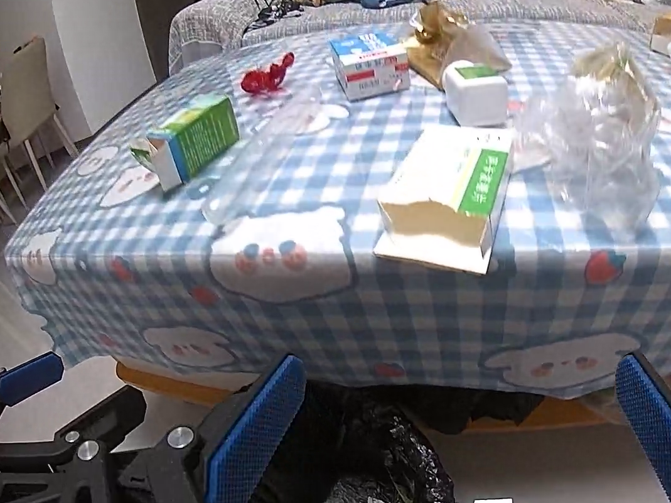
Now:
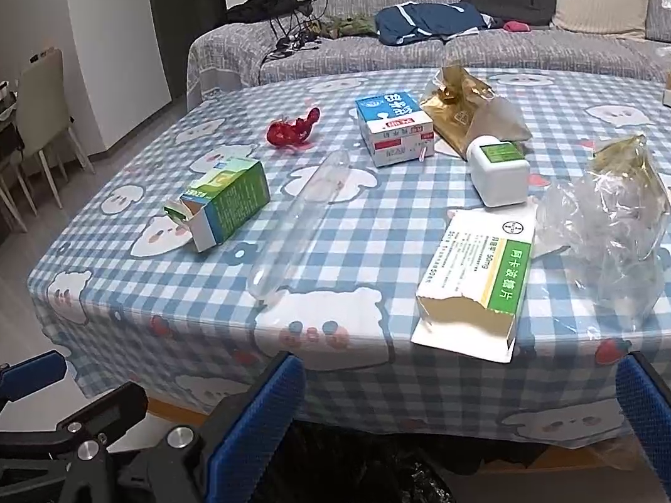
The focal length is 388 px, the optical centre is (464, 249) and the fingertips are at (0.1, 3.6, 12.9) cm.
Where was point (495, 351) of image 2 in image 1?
[468, 260]
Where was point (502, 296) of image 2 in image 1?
[475, 199]
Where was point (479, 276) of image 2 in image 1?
[449, 180]
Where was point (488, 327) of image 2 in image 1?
[459, 237]
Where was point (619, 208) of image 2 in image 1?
[603, 107]
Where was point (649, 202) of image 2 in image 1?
[636, 102]
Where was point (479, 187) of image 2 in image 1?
[454, 111]
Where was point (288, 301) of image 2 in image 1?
[247, 226]
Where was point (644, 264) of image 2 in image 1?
[634, 167]
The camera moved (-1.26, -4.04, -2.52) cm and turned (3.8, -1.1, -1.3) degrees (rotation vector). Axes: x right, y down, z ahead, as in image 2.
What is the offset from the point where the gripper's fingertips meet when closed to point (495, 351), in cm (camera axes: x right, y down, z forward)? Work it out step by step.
Match in image 1: (468, 260)
Lens distortion: small
Corrected for the turn = (468, 260) rotated by (-3.8, 1.1, 1.3) degrees = (475, 286)
Parallax in y = 286 - 351 = -65 px
Pixels from centre = 286 - 249 = 37 px
Depth = (focal length · move down - pixels from centre · move ahead) / parallax = (388 · (-4.04) - 37 · (-2.52)) / (-65) = (-1567.52 - (-93.24)) / (-65) = -1474.28 / (-65) = 22.7 cm
Right of the camera = (x - centre x) · depth / focal length = (495 - 464) · 22.7 / 388 = 1.8 cm
Down from the camera = (y - centre y) · depth / focal length = (351 - 249) · 22.7 / 388 = 6.0 cm
Offset = (right, down, depth) - fingertips = (1.8, 6.0, 22.7) - (0.1, 3.6, 12.9) = (1.7, 2.4, 9.8) cm
Between the fingers? no
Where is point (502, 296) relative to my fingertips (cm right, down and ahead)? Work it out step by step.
Match in image 1: (475, 199)
Lens distortion: small
Corrected for the turn = (475, 199) rotated by (-3.8, 1.1, 1.3) degrees = (483, 225)
Parallax in y = 225 - 296 = -71 px
Pixels from centre = 225 - 249 = -24 px
Depth = (focal length · move down - pixels from centre · move ahead) / parallax = (388 · (-4.04) - (-24) · (-2.52)) / (-71) = (-1567.52 - 60.48) / (-71) = -1628 / (-71) = 22.9 cm
Right of the camera = (x - centre x) · depth / focal length = (502 - 464) · 22.9 / 388 = 2.2 cm
Down from the camera = (y - centre y) · depth / focal length = (296 - 249) · 22.9 / 388 = 2.8 cm
Offset = (right, down, depth) - fingertips = (2.2, 2.8, 22.9) - (0.1, 3.6, 12.9) = (2.1, -0.8, 10.0) cm
Between the fingers? no
